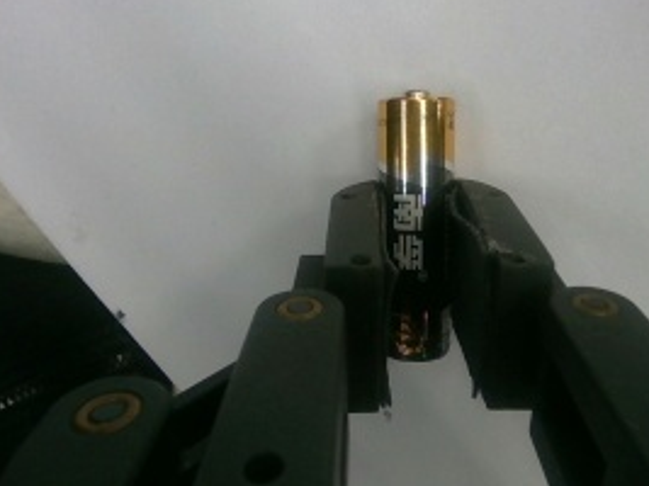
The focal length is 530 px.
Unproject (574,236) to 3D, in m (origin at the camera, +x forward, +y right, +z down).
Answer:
(0.103, 0.051, -0.001)

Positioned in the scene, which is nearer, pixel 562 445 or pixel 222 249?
pixel 562 445

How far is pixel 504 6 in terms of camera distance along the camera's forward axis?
9.7 cm

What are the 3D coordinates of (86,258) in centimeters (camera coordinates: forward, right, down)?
(12.2, -5.2, 0.3)

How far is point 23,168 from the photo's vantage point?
0.120 meters

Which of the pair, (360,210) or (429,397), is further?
(429,397)

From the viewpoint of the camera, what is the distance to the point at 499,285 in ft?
0.235

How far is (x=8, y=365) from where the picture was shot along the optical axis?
24.7 centimetres

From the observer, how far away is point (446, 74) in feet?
0.332

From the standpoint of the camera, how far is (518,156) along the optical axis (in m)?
0.102

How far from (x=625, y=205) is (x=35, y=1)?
0.414 ft

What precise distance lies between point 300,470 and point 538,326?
0.042 meters

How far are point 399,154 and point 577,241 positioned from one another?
0.043m

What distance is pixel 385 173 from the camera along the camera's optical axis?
0.303 ft

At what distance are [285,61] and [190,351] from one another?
0.066 meters

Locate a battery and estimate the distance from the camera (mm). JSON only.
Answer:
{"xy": [414, 190], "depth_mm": 90}

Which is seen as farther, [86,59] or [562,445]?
[86,59]

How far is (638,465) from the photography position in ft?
0.154
